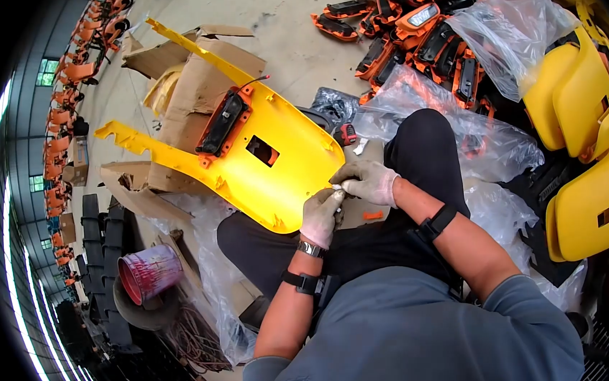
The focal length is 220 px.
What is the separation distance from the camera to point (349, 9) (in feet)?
2.346

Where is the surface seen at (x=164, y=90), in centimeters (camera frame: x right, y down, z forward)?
(-71.9, -50.6, 87.1)

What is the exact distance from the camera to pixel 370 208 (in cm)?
83.0

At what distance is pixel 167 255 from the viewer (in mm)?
1093

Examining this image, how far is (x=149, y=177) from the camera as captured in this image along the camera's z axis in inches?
21.62

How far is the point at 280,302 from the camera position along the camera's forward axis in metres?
0.357

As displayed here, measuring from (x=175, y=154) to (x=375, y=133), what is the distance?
2.177 ft

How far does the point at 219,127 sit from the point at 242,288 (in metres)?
0.925

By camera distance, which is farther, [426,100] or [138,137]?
[426,100]

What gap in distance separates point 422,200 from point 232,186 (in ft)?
1.589

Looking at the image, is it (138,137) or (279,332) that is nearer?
(279,332)

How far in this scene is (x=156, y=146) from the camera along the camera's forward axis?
500 mm

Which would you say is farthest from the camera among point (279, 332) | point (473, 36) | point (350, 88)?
point (350, 88)

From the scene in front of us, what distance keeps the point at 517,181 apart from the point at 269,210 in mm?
836

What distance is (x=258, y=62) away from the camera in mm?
616

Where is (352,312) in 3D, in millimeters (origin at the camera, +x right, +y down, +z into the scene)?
(64, 169, 269)

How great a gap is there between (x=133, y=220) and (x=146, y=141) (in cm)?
149.3

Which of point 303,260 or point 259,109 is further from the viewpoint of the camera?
point 259,109

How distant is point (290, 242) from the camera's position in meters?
0.539

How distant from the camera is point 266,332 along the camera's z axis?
0.329 metres

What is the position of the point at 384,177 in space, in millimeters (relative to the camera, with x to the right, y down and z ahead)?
(133, -22, 352)

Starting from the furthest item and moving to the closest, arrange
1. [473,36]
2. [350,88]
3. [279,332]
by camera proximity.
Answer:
1. [350,88]
2. [473,36]
3. [279,332]

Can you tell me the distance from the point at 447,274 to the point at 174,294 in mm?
1538
